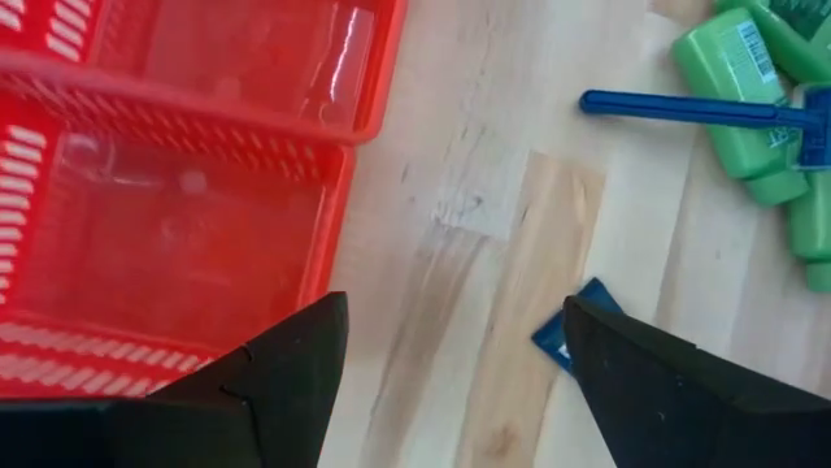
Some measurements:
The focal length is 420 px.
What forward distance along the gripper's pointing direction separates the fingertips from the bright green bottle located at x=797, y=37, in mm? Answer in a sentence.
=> Along where the gripper points, the separation between its tips and the bright green bottle located at x=797, y=37 is 143 mm.
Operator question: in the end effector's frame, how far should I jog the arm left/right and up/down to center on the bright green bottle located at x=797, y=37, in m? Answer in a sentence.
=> The in-plane displacement from the gripper axis to the bright green bottle located at x=797, y=37 amounts to 0.186 m to the right and 0.080 m up.
